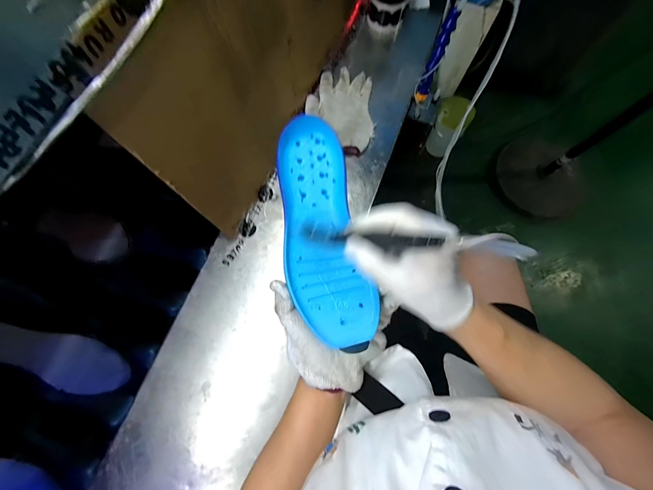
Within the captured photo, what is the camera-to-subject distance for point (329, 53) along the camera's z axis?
604mm

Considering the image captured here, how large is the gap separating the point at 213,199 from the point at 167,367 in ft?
0.97

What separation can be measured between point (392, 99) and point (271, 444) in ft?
2.13

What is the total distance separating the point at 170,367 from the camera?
47.7 centimetres

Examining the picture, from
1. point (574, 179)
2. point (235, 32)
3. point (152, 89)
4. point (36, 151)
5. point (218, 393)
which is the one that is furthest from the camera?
point (574, 179)

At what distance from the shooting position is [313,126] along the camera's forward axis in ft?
1.12

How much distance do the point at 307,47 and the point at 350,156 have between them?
213 millimetres

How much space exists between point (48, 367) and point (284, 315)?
0.49 metres

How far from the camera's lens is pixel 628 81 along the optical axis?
1.30m

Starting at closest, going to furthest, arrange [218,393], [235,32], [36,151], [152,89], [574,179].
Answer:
[36,151] → [152,89] → [235,32] → [218,393] → [574,179]

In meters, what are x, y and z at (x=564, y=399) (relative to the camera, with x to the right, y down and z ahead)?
(0.230, 0.149, 0.274)

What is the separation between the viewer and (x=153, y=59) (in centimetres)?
25.7

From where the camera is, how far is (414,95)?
0.61 metres

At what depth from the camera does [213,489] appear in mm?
426

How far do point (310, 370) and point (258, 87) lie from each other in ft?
1.29

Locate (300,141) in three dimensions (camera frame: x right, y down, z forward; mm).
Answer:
(-31, -124, 340)

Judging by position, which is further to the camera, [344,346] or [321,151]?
[321,151]

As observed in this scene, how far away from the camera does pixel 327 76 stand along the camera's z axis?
594 millimetres

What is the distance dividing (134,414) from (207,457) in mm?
143

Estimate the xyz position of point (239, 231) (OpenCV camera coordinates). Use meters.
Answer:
(-0.160, -0.025, 0.523)

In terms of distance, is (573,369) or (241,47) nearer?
(573,369)

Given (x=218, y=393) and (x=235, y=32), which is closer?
(x=235, y=32)

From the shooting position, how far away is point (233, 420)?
0.46 metres
